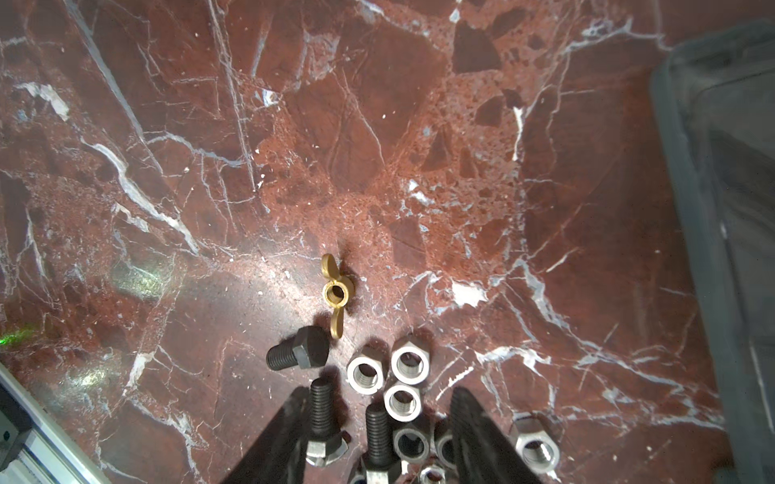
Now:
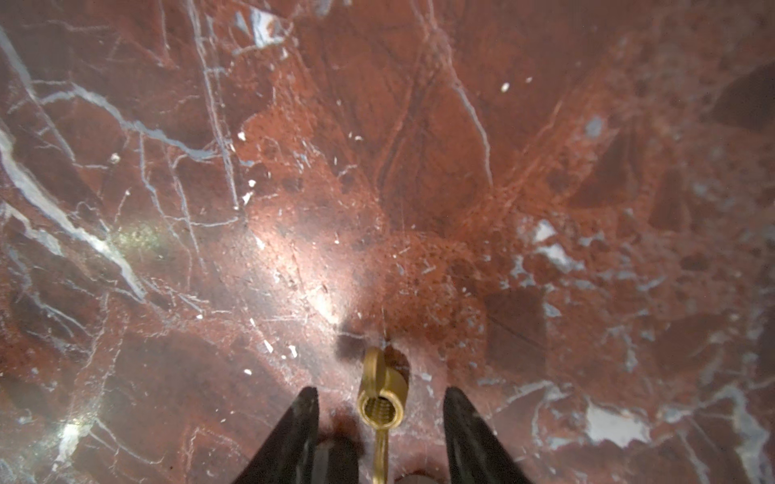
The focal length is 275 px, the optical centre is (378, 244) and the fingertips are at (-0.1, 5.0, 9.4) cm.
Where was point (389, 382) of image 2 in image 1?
[340, 279]
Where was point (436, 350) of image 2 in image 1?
[367, 261]
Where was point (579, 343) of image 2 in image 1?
[440, 245]
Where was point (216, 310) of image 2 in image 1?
[241, 254]
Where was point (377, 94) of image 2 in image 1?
[324, 124]
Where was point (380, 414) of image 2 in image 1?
[336, 297]
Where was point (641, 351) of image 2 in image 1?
[472, 245]
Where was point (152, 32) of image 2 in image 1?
[212, 103]
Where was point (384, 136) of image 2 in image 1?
[330, 144]
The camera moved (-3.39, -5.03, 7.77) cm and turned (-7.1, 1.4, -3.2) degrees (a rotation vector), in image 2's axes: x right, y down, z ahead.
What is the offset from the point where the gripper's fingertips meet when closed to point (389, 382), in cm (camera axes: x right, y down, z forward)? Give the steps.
In image 1: (340, 279)
Lens distortion: small
Without the rotation = (340, 279) rotated by (7.1, -1.4, 3.2) degrees = (332, 242)
Disparity in y = 242 - 382 = -140 px
Pixels from centre = 242 - 244 = -2 px
Depth = (focal length × move down - pixels from centre × move ahead) / disparity = (275 × (-5.03) - (-2) × 7.77) / (-140) = (-1383.25 - (-15.54)) / (-140) = -1367.71 / (-140) = 9.8 cm
Right of the camera ≈ 0.4 cm
Down from the camera ≈ 4.6 cm
Offset = (right, down, depth) - fingertips = (0.4, 4.6, 9.8) - (-0.1, 5.0, 9.4) = (0.5, -0.4, 0.4) cm
If I closed now, would that point be between the fingertips? yes
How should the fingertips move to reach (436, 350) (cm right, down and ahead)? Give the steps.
In image 1: (367, 261)
Lens distortion: small
Without the rotation = (367, 261) rotated by (7.1, -1.4, 3.2) degrees = (360, 226)
Disparity in y = 226 - 350 = -124 px
Pixels from centre = 226 - 244 = -18 px
Depth = (focal length × move down - pixels from centre × move ahead) / disparity = (275 × (-5.03) - (-18) × 7.77) / (-124) = (-1383.25 - (-139.86)) / (-124) = -1243.39 / (-124) = 10.0 cm
Right of the camera ≈ 2.1 cm
Down from the camera ≈ 3.6 cm
Offset = (right, down, depth) - fingertips = (2.1, 3.6, 10.0) - (-0.1, 5.0, 9.4) = (2.2, -1.4, 0.6) cm
If I closed now, would that point be between the fingertips? maybe
